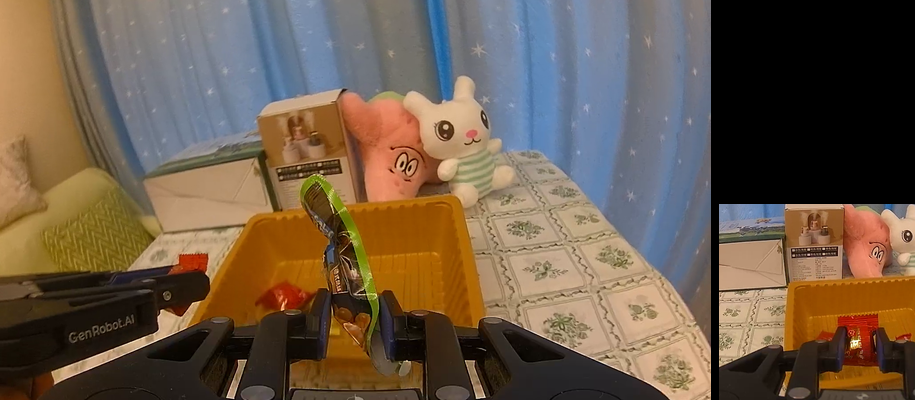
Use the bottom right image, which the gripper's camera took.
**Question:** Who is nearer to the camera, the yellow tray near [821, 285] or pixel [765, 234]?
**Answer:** The yellow tray near [821, 285].

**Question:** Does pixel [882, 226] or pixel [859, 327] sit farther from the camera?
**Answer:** Pixel [882, 226].

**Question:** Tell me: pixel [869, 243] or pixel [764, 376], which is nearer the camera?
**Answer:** Pixel [764, 376].

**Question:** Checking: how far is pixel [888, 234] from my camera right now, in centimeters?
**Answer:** 49.3 centimetres.

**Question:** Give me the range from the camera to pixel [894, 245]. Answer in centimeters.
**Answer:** 47.6 centimetres.

